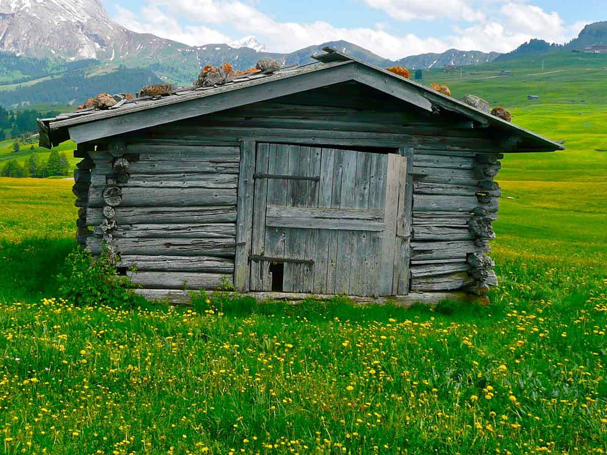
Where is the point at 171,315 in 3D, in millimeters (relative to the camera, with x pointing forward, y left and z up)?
(9059, 1930, -1284)

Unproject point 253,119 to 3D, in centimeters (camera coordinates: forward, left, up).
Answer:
(1071, 88, 188)

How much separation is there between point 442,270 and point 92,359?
713 centimetres

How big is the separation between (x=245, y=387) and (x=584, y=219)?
115 ft

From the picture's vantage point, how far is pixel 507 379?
6748mm

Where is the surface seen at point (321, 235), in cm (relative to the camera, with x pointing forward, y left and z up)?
(1094, -33, -14)

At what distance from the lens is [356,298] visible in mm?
11088

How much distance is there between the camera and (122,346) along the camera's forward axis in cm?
712

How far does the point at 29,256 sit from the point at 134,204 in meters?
4.27

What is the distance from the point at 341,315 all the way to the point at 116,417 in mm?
5131

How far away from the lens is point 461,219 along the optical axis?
38.8 feet

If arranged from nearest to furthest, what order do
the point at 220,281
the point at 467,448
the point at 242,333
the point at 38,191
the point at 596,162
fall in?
the point at 467,448
the point at 242,333
the point at 220,281
the point at 38,191
the point at 596,162

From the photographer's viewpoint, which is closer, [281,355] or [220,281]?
[281,355]

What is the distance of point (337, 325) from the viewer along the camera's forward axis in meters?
9.24

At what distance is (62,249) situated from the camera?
1398 cm

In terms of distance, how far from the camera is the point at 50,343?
6.92 metres

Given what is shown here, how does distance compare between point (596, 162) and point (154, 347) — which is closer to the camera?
point (154, 347)

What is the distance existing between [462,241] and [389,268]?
5.54 feet

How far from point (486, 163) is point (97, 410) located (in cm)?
856

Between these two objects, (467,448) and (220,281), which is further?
(220,281)

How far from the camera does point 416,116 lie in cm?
1125

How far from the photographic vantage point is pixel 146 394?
5948mm

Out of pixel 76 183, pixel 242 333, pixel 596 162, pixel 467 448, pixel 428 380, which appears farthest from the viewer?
pixel 596 162
